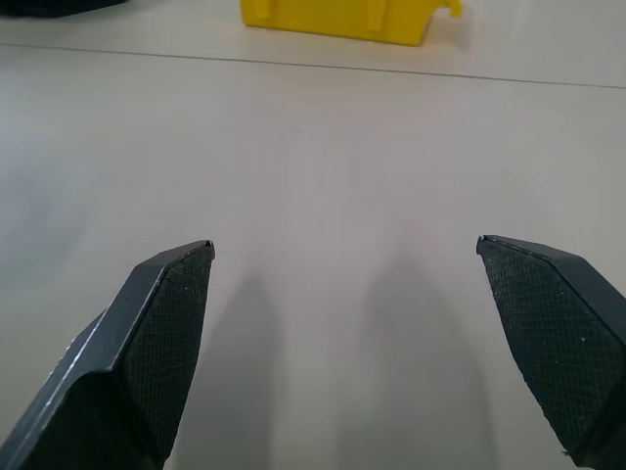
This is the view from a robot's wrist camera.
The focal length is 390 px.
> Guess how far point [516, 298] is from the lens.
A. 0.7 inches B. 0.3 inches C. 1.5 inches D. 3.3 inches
D
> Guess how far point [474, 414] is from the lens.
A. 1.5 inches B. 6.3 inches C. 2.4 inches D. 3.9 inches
D
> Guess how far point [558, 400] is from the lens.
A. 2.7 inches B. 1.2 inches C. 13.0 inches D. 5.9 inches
A
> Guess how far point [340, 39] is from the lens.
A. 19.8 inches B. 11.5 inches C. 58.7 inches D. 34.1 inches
B
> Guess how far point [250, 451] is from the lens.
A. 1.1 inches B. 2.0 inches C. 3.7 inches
C
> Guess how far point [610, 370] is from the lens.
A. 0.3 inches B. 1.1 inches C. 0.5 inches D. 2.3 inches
D
